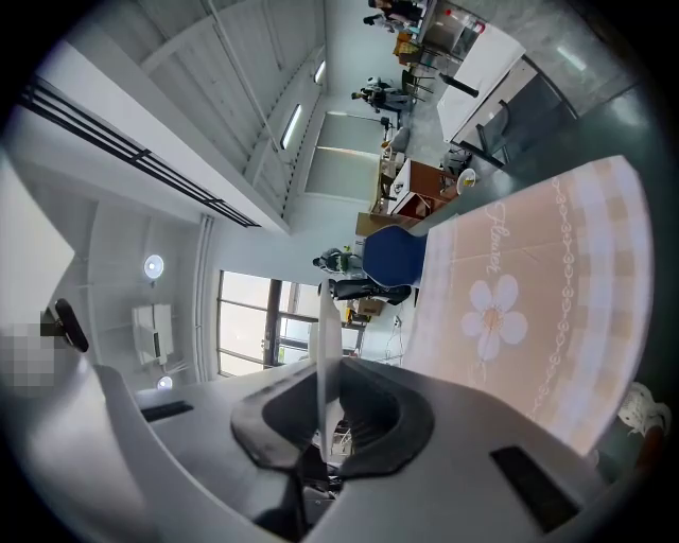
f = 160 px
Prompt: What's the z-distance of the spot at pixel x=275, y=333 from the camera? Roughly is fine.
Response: 13ft

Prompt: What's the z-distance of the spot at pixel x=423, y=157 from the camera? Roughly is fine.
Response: 8ft

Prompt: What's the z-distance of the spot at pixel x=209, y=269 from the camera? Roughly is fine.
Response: 12ft

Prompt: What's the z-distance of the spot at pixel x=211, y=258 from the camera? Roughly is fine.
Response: 13ft

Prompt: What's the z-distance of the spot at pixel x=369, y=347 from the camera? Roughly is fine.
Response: 11ft

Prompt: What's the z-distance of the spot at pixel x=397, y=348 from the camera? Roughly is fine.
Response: 7ft

